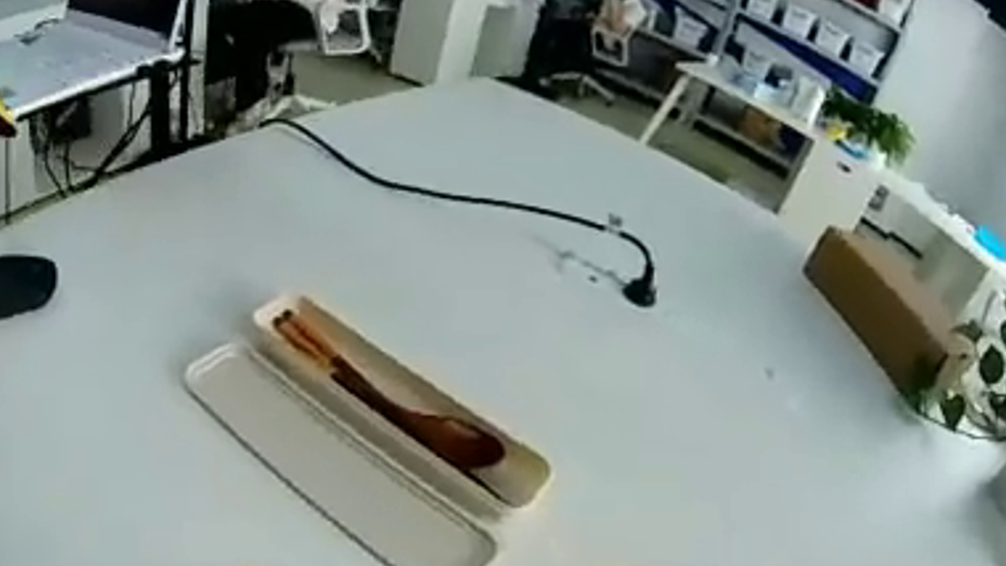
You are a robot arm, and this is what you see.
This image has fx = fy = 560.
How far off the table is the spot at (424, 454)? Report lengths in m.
0.021m
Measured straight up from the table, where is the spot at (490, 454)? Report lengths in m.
0.023m
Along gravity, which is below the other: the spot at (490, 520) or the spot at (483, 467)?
the spot at (490, 520)
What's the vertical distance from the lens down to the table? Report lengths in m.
0.298m
